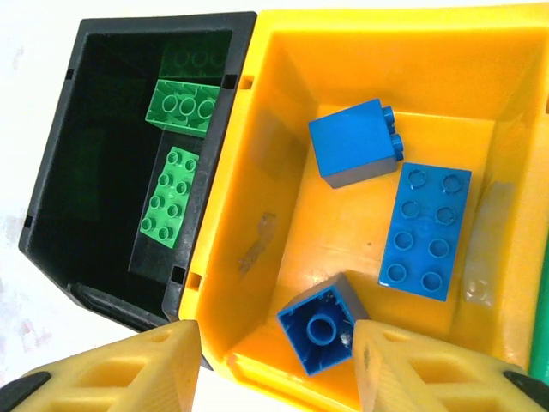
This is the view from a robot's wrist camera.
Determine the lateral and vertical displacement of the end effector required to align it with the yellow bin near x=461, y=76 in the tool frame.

That's 8.0 centimetres right and 6.1 centimetres up.

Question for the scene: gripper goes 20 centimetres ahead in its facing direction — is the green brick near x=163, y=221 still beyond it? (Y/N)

N

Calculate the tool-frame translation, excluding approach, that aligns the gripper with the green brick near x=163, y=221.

It's 7.5 centimetres left and 3.3 centimetres down in the gripper's frame.

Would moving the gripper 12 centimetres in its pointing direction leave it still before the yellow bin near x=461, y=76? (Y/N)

N

